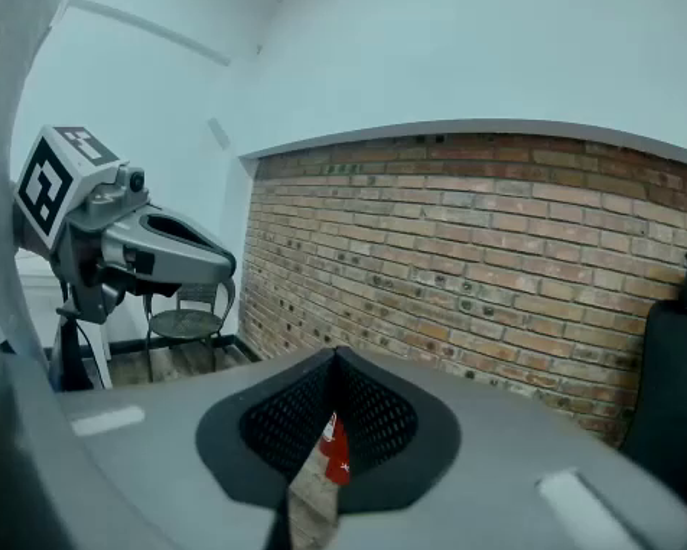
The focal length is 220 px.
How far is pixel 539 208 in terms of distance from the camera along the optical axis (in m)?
0.54

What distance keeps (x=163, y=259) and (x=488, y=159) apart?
87.8cm

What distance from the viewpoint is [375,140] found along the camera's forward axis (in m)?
0.84

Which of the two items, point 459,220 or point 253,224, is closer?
point 459,220

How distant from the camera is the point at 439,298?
2.491 feet

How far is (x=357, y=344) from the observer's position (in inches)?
38.56

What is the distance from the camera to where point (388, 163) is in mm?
823

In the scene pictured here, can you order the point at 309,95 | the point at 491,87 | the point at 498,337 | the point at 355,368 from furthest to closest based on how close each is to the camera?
the point at 309,95 → the point at 498,337 → the point at 491,87 → the point at 355,368

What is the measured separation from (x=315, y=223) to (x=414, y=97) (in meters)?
0.72

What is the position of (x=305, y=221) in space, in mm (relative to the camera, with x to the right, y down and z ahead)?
(-205, -284, 1122)

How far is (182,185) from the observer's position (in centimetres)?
110.3

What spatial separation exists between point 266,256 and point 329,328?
2.080 feet

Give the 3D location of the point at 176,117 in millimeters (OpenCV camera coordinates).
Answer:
(-1063, -959, 940)

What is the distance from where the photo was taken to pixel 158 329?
94.3 centimetres

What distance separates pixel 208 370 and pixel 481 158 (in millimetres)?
1870

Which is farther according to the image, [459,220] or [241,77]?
[241,77]

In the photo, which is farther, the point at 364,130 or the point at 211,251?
the point at 364,130

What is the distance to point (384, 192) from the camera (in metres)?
0.85

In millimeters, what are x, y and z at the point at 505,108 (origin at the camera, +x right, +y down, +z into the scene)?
(481, -462, 434)

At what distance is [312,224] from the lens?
3.585ft

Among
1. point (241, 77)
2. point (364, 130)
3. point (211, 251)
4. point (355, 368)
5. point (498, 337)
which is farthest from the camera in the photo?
point (241, 77)

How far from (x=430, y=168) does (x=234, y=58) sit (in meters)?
1.65

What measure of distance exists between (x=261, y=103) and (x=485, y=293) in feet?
5.22
